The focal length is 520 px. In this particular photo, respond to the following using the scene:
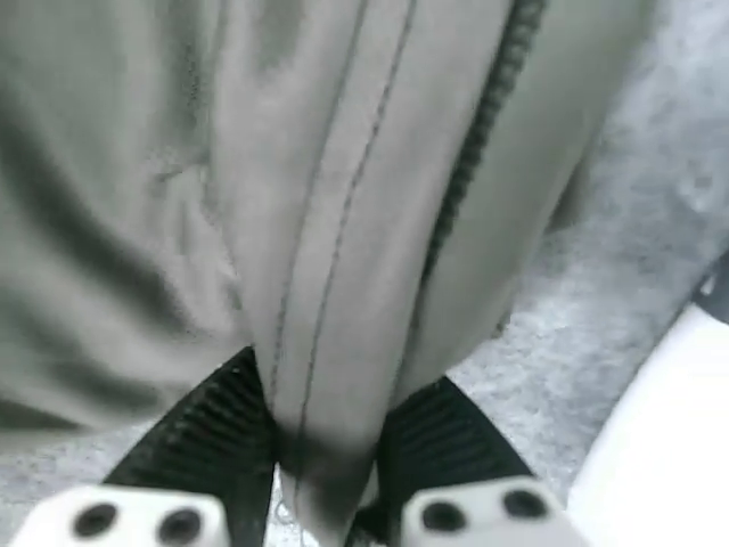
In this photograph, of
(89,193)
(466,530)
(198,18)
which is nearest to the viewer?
(466,530)

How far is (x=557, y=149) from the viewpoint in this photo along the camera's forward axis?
0.325 feet

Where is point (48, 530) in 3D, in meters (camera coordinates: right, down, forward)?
(-0.042, 0.036, 0.070)

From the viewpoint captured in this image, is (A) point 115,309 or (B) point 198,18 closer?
(B) point 198,18

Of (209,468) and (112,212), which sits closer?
(209,468)

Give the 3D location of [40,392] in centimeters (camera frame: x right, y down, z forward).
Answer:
(-9.4, 3.7, 15.3)

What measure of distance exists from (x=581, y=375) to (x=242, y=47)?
120 mm

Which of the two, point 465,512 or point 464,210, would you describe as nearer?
point 465,512

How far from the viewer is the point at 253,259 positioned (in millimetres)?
110

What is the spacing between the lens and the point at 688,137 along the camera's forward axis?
0.350 feet

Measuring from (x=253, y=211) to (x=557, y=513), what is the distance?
7.6 cm

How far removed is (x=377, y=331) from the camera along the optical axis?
10.0 centimetres

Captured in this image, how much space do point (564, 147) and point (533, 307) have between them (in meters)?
0.05

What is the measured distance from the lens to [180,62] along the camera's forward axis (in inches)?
4.13

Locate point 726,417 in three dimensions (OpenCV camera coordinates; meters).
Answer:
(0.095, 0.039, 0.133)

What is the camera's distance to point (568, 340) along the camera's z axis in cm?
13.8

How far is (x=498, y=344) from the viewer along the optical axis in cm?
14.2

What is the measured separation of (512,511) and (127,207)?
10.6 cm

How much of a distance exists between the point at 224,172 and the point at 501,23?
0.197ft

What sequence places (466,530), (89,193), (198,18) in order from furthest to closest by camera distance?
(89,193) → (198,18) → (466,530)

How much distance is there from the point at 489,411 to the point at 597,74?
0.327ft

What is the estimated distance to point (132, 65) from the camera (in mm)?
107

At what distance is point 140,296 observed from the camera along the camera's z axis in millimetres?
139
